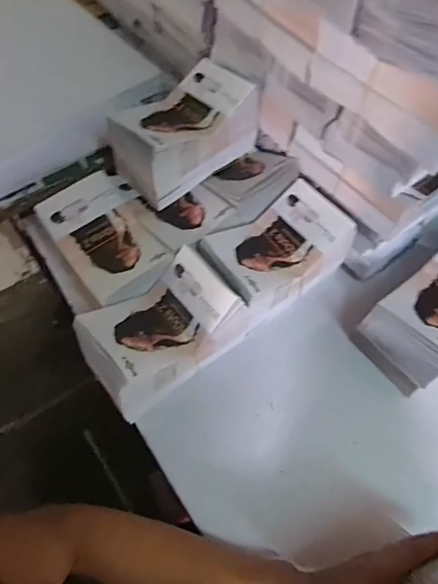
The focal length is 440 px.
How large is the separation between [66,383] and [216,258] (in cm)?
96.1

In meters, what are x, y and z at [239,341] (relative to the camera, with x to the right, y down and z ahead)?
(0.026, 0.063, 0.561)

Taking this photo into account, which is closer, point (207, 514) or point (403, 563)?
point (403, 563)

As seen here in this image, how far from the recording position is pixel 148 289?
524 mm

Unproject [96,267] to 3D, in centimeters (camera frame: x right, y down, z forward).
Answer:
(-14.9, -2.9, 53.9)

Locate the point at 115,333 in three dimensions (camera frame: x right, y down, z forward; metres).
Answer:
(-0.109, 0.044, 0.469)

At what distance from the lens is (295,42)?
19.26 inches

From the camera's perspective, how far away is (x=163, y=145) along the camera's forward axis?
0.51 meters

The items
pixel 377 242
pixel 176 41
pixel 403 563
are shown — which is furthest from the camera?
pixel 176 41

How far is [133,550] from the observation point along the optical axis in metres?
0.40

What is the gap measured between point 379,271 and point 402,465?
0.25 m

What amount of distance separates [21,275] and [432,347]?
1402 mm

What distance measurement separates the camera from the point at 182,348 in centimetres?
49.2

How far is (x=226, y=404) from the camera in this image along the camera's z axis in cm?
54.0

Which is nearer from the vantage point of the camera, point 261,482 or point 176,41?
point 261,482

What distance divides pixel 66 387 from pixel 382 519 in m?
1.04

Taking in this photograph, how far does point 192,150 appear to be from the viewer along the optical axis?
0.55 metres

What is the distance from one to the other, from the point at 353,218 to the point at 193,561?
41.6 cm

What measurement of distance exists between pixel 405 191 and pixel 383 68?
13.6cm

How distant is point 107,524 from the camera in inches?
15.88

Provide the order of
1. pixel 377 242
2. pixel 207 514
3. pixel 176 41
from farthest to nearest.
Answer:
pixel 176 41
pixel 377 242
pixel 207 514

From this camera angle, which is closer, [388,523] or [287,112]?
[388,523]

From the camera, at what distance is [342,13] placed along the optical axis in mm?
423
